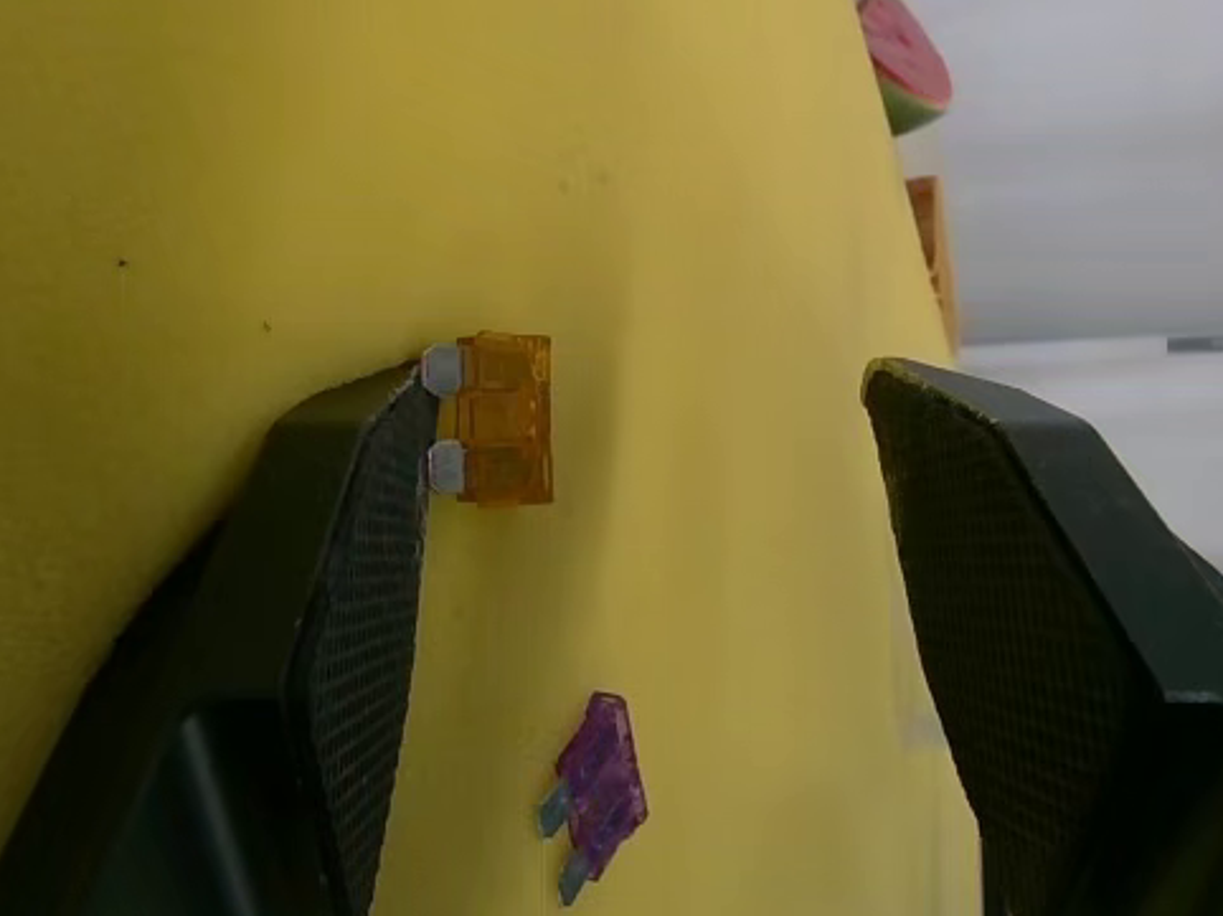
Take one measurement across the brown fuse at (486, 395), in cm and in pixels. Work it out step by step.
Real span ≈ 1.6 cm
Opposite edges: (485, 333), (490, 505)
Span in the image = √((490 − 485)² + (505 − 333)²) = 172 px
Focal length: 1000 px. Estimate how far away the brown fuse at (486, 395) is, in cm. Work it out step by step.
Distance from the camera = focal length × real span ÷ span in the image = 1000 × 1.6 ÷ 172 = 9.3 cm
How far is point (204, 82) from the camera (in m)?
0.078
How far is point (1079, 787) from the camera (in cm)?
6.1
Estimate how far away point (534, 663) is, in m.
0.114
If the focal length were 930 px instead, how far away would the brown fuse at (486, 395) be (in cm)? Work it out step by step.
Distance from the camera = focal length × real span ÷ span in the image = 930 × 1.6 ÷ 172 = 8.7 cm
